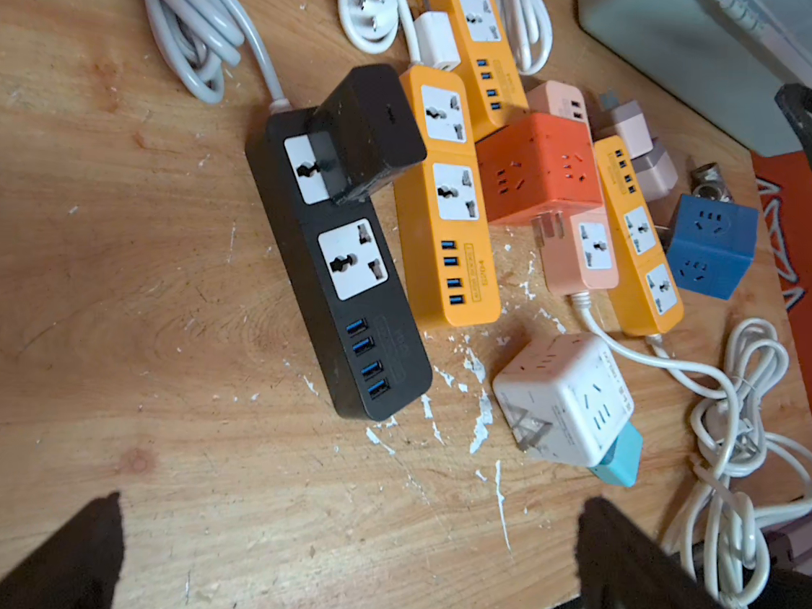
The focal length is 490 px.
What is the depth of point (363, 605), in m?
0.253
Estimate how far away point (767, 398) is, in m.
0.524
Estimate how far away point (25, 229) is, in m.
0.209
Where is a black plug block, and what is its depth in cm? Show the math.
Pixel: (347, 287)
Edges: (286, 113), (392, 414)
Apparent size = sqrt((392 - 286)**2 + (414 - 113)**2) = 319 px
Real size ~ 15.6 cm
Depth = focal length * real size / apparent size = 490 * 15.6 / 319 = 24.0 cm
